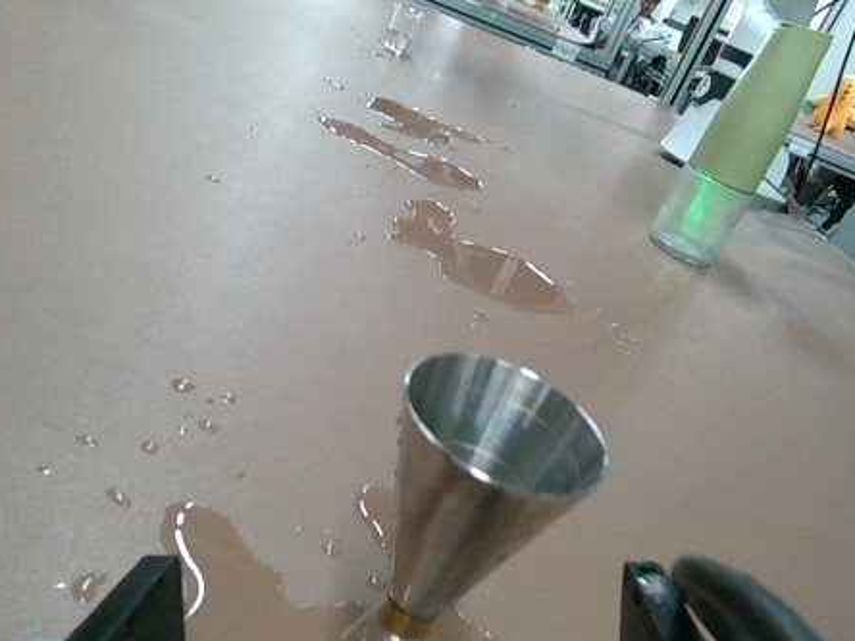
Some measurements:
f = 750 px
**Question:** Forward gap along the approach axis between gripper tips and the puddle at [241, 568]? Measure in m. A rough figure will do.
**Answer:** 0.08 m

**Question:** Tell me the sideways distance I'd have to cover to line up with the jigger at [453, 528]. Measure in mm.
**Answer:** Right by 11 mm

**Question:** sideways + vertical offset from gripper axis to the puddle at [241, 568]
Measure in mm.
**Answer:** Left by 59 mm, then down by 29 mm

